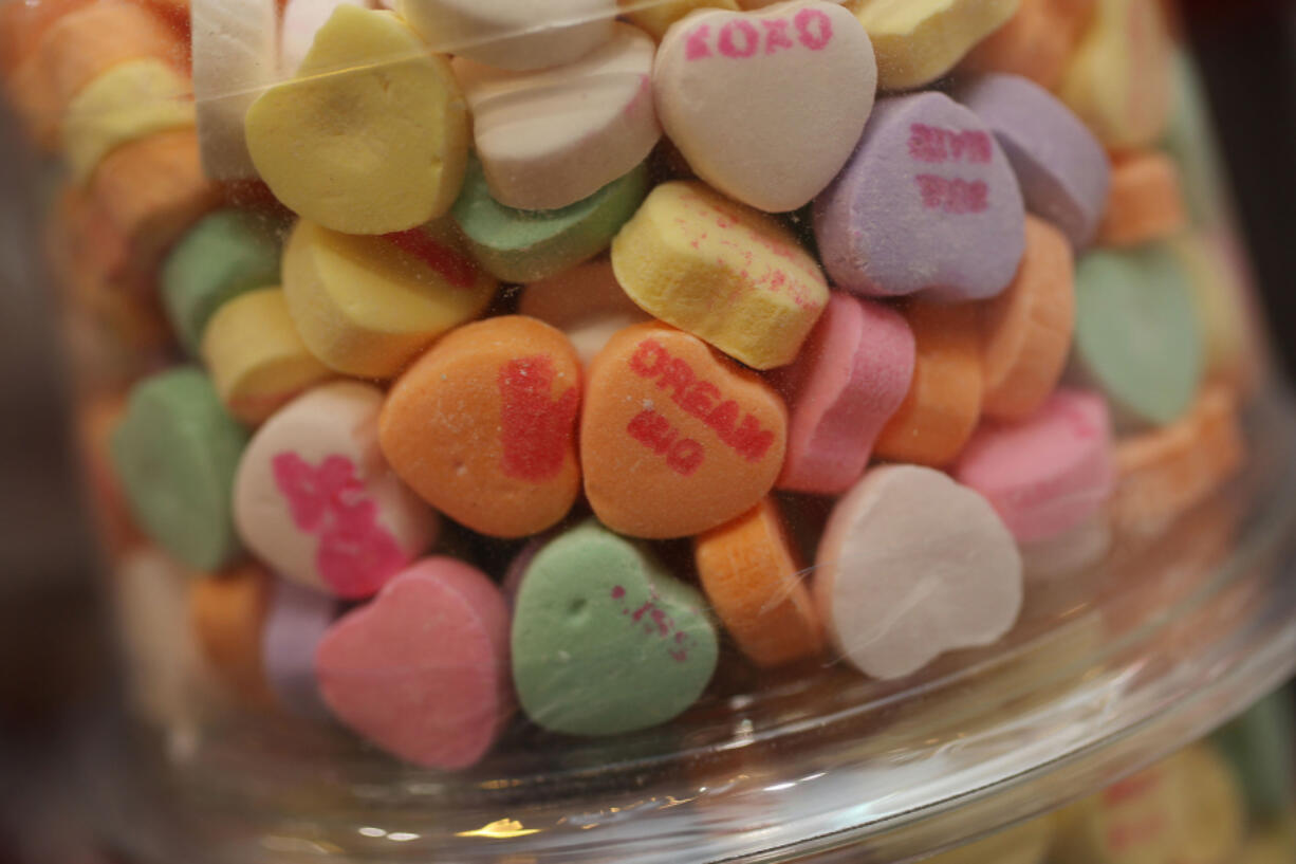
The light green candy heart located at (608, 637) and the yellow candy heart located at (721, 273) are 3.3 cm apart.
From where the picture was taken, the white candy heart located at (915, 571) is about 14.0 cm away.
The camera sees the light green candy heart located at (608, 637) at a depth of 13.8 cm.
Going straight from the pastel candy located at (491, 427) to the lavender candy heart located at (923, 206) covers 4.0 cm.
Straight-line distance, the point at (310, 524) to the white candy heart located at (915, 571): 5.3 cm.
